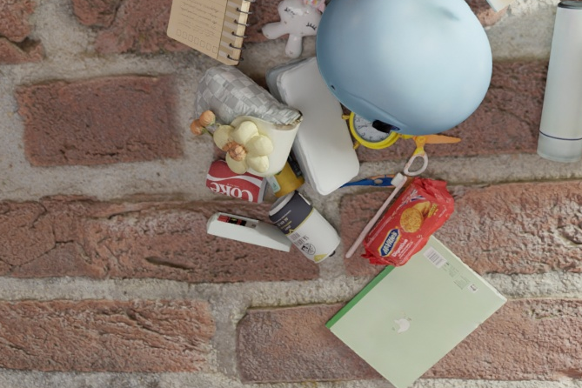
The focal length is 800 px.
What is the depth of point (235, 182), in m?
1.263
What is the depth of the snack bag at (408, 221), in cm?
125.7
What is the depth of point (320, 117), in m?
1.203
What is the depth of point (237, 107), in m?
1.109
